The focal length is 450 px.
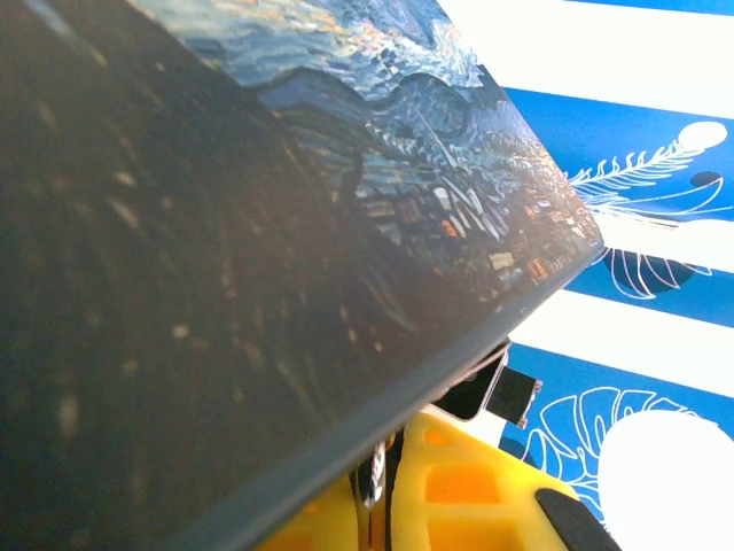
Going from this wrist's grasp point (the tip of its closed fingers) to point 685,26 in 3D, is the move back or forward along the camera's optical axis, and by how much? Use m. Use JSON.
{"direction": "forward", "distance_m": 0.359}

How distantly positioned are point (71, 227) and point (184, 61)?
31 mm

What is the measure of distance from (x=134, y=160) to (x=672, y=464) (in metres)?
0.827

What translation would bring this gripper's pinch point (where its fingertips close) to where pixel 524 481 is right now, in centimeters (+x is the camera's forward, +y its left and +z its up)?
(-2.9, -2.1, 0.5)

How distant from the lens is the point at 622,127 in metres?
0.593

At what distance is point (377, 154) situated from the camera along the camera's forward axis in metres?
0.081

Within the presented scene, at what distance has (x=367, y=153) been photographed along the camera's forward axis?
8.0cm

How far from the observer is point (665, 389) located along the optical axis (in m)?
0.699

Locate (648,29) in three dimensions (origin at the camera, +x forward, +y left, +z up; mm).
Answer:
(464, -292, 255)

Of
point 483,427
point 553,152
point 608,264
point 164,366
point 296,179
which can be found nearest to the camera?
point 164,366

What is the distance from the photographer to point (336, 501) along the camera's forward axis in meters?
0.060

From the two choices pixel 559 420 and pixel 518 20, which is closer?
pixel 518 20

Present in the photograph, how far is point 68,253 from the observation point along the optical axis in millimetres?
45

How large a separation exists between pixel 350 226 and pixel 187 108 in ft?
0.091

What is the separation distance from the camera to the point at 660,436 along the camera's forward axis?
2.214ft

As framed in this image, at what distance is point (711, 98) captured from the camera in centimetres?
51.6

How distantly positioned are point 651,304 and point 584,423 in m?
0.235

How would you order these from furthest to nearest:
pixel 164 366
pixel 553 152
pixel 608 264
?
pixel 608 264
pixel 553 152
pixel 164 366

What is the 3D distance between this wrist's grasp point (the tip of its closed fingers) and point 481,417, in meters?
0.126

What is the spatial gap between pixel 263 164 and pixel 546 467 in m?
0.738

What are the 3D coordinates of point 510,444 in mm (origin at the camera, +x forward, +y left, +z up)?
(691, -220, -261)

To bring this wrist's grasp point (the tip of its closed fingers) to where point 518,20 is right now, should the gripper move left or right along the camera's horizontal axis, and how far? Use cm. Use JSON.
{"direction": "right", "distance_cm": 16.6}

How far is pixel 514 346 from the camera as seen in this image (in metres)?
0.749

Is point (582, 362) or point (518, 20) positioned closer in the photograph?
point (518, 20)

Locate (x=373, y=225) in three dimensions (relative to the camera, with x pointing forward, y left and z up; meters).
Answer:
(0.073, -0.001, 0.008)

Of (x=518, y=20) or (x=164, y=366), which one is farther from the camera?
(x=518, y=20)

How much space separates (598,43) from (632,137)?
16.5 cm
